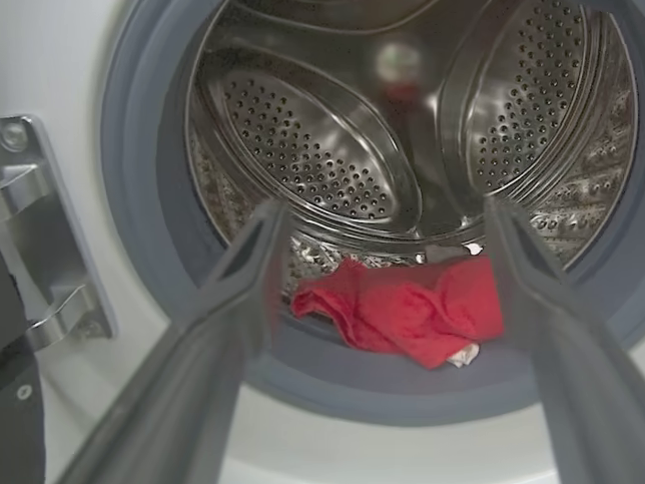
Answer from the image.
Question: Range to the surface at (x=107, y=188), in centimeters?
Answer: Close to 28.5 cm.

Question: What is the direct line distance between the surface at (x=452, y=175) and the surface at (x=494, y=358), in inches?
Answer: Estimated: 14.4 in.

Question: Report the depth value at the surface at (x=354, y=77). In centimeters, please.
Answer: The camera is 60.2 cm from the surface at (x=354, y=77).

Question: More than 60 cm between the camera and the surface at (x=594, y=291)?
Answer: No

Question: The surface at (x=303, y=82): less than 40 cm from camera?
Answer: No

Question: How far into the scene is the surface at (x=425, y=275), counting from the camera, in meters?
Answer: It's about 0.420 m away.

